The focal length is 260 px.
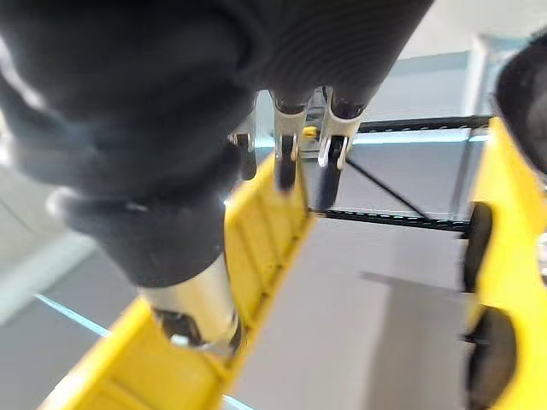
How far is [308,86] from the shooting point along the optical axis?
7.5cm

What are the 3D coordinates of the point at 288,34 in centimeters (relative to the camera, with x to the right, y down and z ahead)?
(0.5, -4.0, 5.7)

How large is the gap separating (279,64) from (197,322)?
0.256 ft

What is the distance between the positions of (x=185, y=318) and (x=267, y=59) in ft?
0.252

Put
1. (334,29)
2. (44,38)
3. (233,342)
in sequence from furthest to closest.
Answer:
1. (233,342)
2. (334,29)
3. (44,38)

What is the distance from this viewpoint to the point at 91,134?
4.6 centimetres

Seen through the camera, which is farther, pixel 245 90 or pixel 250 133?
pixel 250 133

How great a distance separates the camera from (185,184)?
0.199ft

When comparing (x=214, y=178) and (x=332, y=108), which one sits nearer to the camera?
(x=214, y=178)

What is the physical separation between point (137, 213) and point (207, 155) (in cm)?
2.0

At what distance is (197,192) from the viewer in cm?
6.3

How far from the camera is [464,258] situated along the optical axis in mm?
701

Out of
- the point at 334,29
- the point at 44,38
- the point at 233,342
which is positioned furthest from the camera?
the point at 233,342

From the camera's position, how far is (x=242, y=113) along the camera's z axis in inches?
2.47

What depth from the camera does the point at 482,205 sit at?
63.6cm

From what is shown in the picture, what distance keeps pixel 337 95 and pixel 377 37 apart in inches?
1.01

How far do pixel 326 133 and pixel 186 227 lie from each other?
0.298ft

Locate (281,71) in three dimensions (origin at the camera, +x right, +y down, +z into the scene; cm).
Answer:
(0.4, -3.7, 6.7)

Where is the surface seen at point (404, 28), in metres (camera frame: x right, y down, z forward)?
(0.033, -0.045, 0.062)

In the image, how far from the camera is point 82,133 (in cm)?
4.6

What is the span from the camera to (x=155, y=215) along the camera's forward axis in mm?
58

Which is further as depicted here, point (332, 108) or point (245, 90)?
point (332, 108)

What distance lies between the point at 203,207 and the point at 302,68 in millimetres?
45
